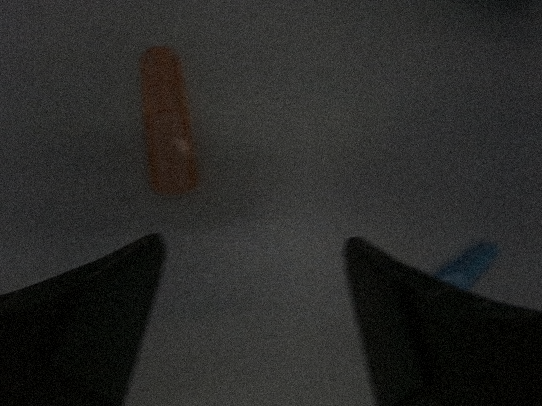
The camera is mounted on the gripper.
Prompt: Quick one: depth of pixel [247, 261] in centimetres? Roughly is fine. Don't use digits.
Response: Twenty-three centimetres

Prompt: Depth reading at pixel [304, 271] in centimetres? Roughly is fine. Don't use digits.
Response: Twenty-five centimetres

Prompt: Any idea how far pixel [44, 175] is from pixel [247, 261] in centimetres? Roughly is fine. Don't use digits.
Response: Fourteen centimetres

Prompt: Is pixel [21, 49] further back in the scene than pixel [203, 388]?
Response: No

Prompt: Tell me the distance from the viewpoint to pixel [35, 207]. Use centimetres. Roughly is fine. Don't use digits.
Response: Twenty centimetres

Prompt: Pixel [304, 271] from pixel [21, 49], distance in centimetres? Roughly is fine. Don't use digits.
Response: Twenty-two centimetres

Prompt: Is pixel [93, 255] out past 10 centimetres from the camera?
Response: Yes

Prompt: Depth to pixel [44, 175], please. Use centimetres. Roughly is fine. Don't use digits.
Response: Twenty centimetres

